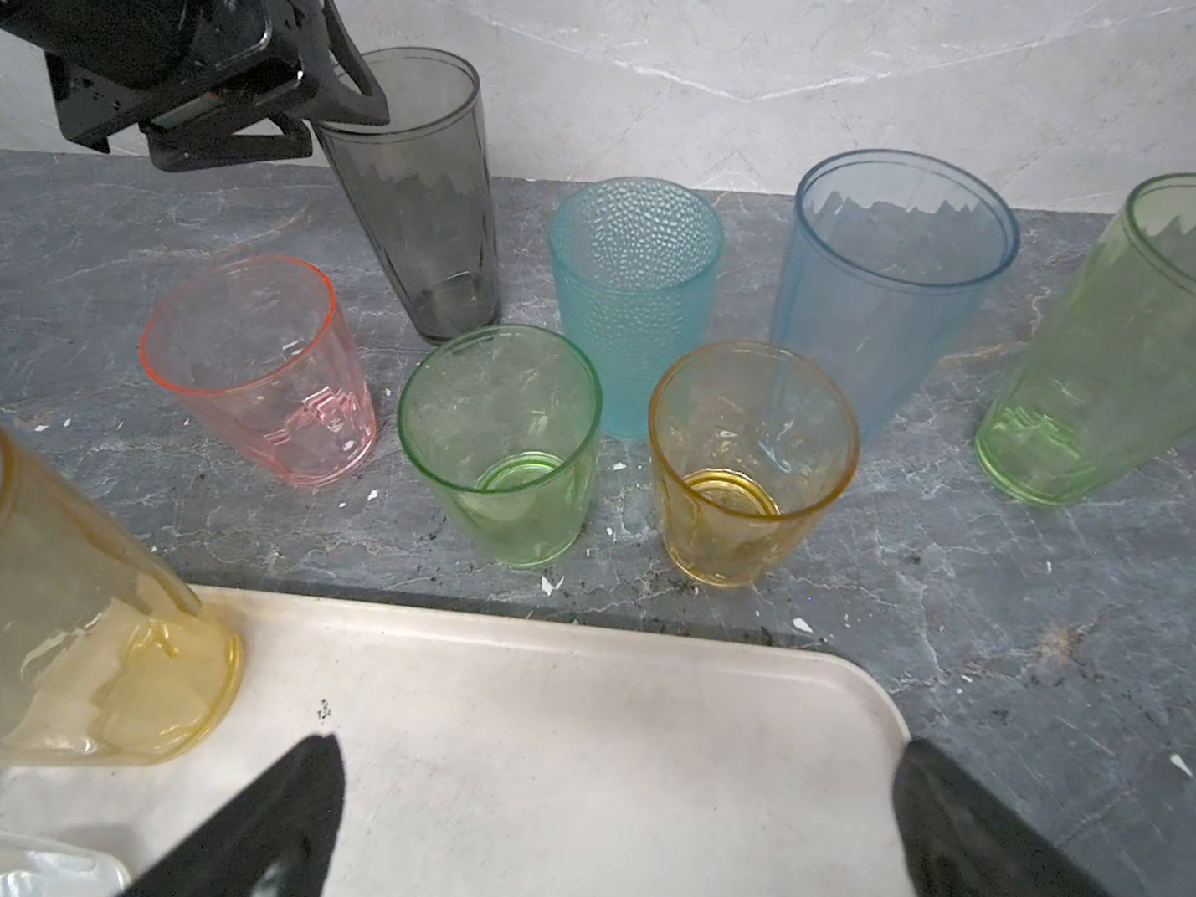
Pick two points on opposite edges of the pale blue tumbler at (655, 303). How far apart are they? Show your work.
Actual size ≈ 7.1 cm
Edge pixels: (561, 319), (714, 294)
Size in the image = √((714 − 561)² + (319 − 294)²) = 155 px
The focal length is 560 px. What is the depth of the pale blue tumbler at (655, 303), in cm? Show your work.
Distance from the camera = focal length × actual size / size in the image = 560 × 7.1 / 155 = 25.7 cm
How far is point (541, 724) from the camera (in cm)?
24.6
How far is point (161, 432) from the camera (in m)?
0.335
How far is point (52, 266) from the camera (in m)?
0.415
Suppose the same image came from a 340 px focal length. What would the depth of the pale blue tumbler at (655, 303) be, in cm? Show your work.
Distance from the camera = focal length × actual size / size in the image = 340 × 7.1 / 155 = 15.6 cm
